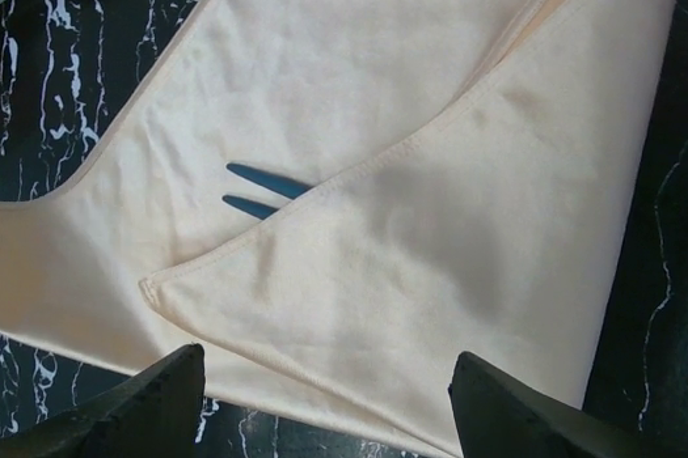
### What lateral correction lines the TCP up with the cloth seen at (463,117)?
6cm right.

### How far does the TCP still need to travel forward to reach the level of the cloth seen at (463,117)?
13cm.

